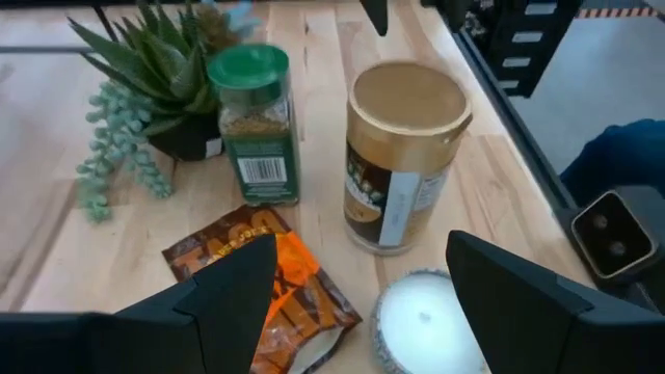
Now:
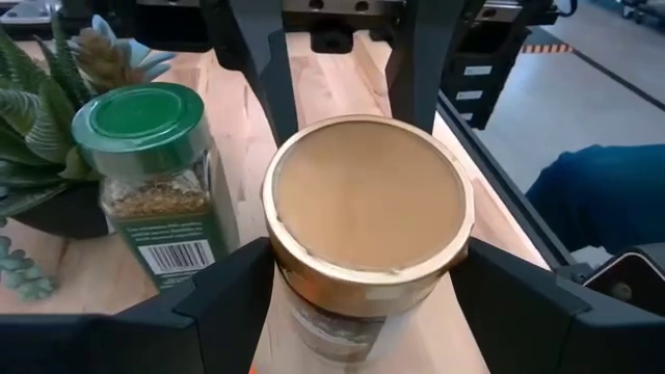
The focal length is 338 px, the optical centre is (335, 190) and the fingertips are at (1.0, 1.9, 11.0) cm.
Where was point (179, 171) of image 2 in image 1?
[270, 105]
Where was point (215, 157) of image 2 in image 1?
[292, 98]
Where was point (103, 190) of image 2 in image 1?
[220, 116]
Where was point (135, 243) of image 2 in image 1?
[236, 156]
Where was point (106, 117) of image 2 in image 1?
[229, 65]
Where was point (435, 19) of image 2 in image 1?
out of view
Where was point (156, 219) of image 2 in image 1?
[252, 139]
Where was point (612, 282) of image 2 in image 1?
[594, 215]
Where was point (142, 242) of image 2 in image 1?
[241, 156]
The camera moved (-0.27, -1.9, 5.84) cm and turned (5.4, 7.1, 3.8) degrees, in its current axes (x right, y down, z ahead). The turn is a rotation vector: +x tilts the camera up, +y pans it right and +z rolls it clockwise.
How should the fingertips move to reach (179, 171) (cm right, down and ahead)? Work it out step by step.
In image 1: (270, 105)
Lens distortion: small
Without the rotation = (270, 105) rotated by (-5.4, -7.1, -3.8) degrees = (222, 142)
Disparity in x = 222 − 179 = 43 px
Pixels from centre = 222 − 335 = -113 px
Depth = (focal length × move right − pixels from centre × move ahead) / disparity = (338 × (-0.27) − (-113) × 5.84) / 43 = (-91.26 − (-659.92)) / 43 = 568.66 / 43 = 13.2 cm
Right of the camera = (x − centre x) × depth / focal length = (179 − 335) × 13.2 / 338 = -6.1 cm
Down from the camera = (y − centre y) × depth / focal length = (171 − 190) × 13.2 / 338 = -0.7 cm
Offset = (right, down, depth) − fingertips = (-6.1, -0.7, 13.2) − (1.0, 1.9, 11.0) = (-7.1, -2.6, 2.2) cm
If I closed now, would that point be between the fingertips? no
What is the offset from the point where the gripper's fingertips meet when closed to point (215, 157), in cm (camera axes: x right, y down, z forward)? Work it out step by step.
In image 1: (292, 98)
Lens distortion: small
Without the rotation = (292, 98) rotated by (-5.4, -7.1, -3.8) degrees = (245, 134)
Disparity in x = 245 − 215 = 30 px
Pixels from centre = 245 − 335 = -90 px
Depth = (focal length × move right − pixels from centre × move ahead) / disparity = (338 × (-0.27) − (-90) × 5.84) / 30 = (-91.26 − (-525.6)) / 30 = 434.34 / 30 = 14.5 cm
Right of the camera = (x − centre x) × depth / focal length = (215 − 335) × 14.5 / 338 = -5.1 cm
Down from the camera = (y − centre y) × depth / focal length = (157 − 190) × 14.5 / 338 = -1.4 cm
Offset = (right, down, depth) − fingertips = (-5.1, -1.4, 14.5) − (1.0, 1.9, 11.0) = (-6.1, -3.3, 3.5) cm
If I closed now, would that point be between the fingertips? no
